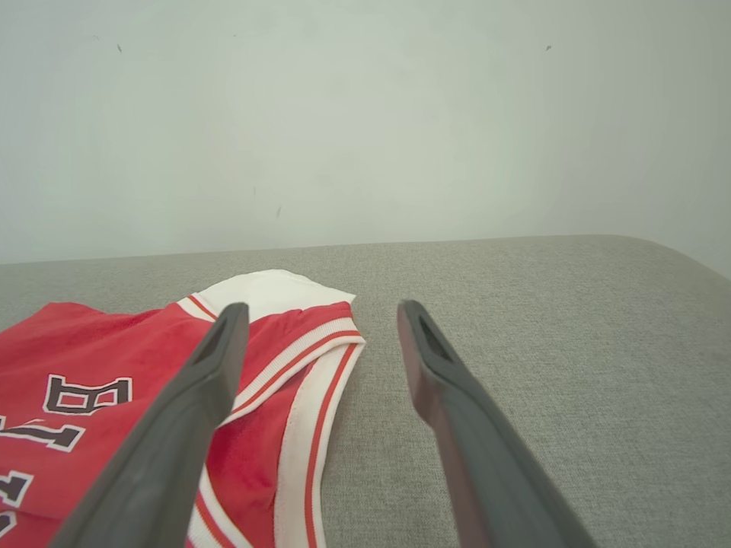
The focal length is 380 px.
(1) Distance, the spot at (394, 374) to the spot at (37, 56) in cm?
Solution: 66
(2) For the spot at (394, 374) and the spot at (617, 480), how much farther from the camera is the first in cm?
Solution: 6
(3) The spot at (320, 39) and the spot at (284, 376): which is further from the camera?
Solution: spot at (320, 39)
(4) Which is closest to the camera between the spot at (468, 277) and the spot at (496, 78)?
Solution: spot at (468, 277)
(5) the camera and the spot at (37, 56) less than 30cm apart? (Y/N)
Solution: N.
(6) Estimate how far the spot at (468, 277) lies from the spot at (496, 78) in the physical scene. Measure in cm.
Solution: 31
